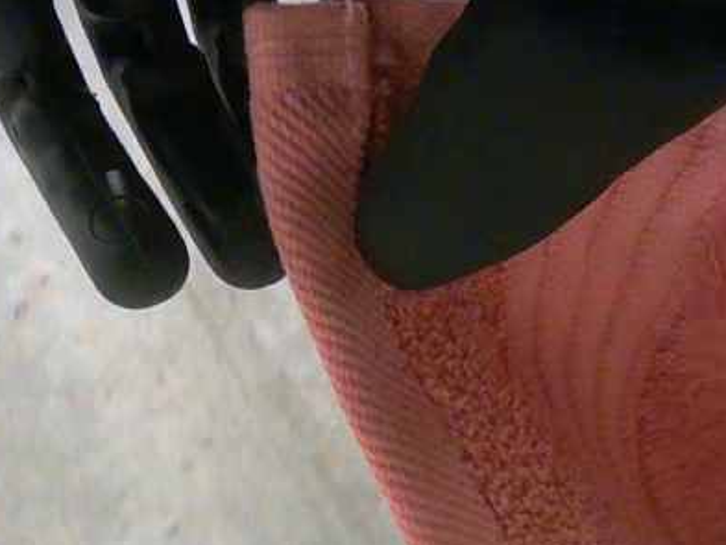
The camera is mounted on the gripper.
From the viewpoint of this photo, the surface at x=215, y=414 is 29 inches away.
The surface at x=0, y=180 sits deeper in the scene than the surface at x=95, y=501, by 5 inches.
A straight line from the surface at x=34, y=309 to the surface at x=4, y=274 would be 2 inches long.
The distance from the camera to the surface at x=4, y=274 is 30 inches.
